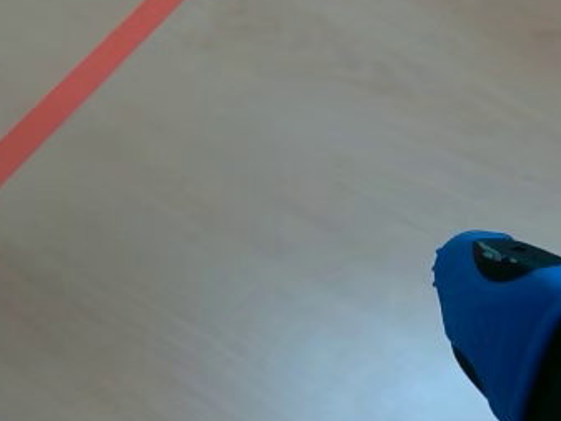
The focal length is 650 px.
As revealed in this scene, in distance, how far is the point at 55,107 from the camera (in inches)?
14.23

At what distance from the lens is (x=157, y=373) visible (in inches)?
11.55

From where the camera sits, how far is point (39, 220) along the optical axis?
0.322 m

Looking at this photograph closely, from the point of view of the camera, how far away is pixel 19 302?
0.299 m

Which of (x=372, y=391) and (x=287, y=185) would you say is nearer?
(x=372, y=391)

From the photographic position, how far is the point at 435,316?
0.334 meters

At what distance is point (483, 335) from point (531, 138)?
33.7 centimetres

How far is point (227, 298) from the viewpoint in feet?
1.046

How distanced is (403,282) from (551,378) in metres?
0.252

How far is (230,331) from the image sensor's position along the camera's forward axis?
1.018ft

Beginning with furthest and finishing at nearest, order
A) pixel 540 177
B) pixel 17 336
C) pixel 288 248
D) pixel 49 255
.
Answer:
pixel 540 177
pixel 288 248
pixel 49 255
pixel 17 336

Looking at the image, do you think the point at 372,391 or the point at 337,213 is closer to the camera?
the point at 372,391

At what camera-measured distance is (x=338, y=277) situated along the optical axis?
33.6 centimetres

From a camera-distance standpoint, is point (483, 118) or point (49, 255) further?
point (483, 118)

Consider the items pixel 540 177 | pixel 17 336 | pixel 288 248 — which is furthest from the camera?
pixel 540 177

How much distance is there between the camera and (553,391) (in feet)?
0.296

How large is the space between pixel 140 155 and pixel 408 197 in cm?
15.0

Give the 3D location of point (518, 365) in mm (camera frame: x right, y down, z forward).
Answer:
(34, 22, 94)

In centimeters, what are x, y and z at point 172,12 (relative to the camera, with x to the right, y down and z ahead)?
(-6.9, -12.5, 41.5)

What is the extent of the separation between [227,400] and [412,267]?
0.121 m

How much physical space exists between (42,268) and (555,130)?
31.4 centimetres

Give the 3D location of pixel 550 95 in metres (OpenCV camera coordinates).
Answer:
(0.171, -0.073, 0.430)

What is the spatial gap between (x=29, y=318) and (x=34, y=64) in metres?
0.160
